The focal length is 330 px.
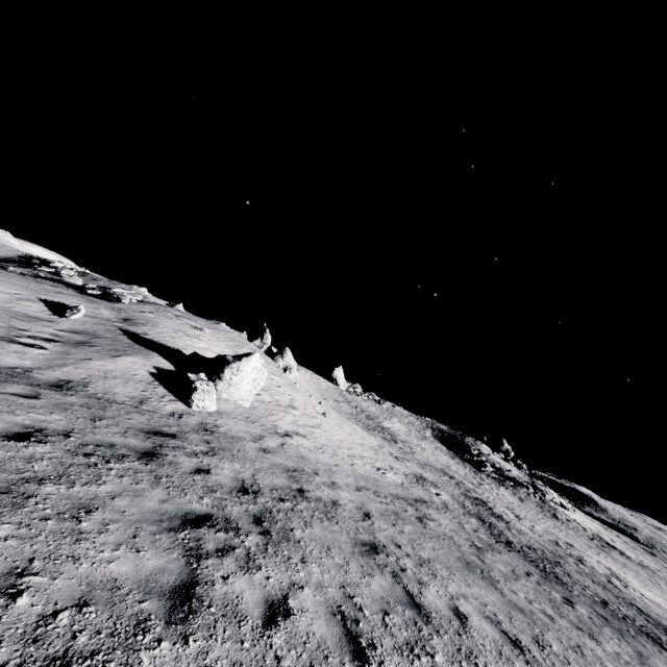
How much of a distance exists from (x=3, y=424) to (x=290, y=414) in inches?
555

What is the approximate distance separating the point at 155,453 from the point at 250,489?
2.23 metres

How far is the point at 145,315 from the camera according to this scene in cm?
2023

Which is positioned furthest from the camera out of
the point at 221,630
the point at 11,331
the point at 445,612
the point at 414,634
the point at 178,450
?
the point at 11,331

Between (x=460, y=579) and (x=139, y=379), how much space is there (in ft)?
37.5

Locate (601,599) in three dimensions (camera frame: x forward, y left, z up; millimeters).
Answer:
(12516, -10071, -9993)

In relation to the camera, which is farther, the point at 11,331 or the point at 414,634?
the point at 11,331

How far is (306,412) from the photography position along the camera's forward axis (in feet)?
69.8

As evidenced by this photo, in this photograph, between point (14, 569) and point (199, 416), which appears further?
point (199, 416)

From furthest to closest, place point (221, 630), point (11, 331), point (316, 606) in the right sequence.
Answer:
point (11, 331)
point (316, 606)
point (221, 630)

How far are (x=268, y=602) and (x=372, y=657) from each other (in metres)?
1.38

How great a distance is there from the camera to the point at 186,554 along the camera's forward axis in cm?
427

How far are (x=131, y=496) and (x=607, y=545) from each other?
42727 millimetres

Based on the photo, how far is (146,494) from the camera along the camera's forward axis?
5.31 metres

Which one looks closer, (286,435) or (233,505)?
(233,505)

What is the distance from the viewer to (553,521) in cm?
3109

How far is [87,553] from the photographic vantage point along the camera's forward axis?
3510 millimetres

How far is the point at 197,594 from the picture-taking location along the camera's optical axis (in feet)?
12.1

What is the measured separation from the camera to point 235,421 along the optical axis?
13180 millimetres

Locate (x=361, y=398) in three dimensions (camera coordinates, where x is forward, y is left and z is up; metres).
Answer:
(52.59, -4.36, -10.27)

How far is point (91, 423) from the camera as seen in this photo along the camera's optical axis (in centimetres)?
720

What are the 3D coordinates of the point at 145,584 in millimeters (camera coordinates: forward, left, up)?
(3479, 1962, -2614)

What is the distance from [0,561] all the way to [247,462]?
6.78m
